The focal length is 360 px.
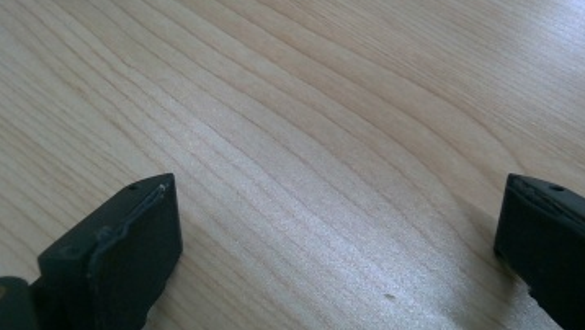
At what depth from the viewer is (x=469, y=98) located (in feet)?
0.40

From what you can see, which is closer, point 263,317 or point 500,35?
point 263,317

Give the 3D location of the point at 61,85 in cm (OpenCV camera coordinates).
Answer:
(-8.3, -2.8, 13.1)

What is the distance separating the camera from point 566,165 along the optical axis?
0.352 feet

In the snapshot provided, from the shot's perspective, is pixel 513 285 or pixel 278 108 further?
pixel 278 108

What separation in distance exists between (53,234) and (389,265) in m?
0.10

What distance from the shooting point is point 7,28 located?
0.15 meters

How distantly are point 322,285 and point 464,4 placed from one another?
0.418ft

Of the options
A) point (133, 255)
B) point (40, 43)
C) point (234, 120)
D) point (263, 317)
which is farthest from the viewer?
point (40, 43)

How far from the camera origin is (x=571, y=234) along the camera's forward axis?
0.06 metres

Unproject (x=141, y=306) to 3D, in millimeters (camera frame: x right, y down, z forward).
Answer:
(-30, 28, 70)

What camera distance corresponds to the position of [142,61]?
13.5 centimetres

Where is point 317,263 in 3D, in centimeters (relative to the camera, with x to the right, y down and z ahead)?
(0.7, 2.7, 9.7)

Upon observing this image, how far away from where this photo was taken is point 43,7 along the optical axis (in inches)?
5.98

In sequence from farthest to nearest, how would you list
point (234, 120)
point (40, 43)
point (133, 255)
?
point (40, 43)
point (234, 120)
point (133, 255)

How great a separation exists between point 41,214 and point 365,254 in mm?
95

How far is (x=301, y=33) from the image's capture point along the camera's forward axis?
139mm

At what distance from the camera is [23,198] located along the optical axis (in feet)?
0.36

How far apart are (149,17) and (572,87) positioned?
0.16 metres

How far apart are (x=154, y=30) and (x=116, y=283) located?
11.2cm

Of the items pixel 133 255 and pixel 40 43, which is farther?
pixel 40 43

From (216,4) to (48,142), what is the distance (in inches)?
3.25

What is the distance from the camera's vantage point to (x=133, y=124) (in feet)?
0.40
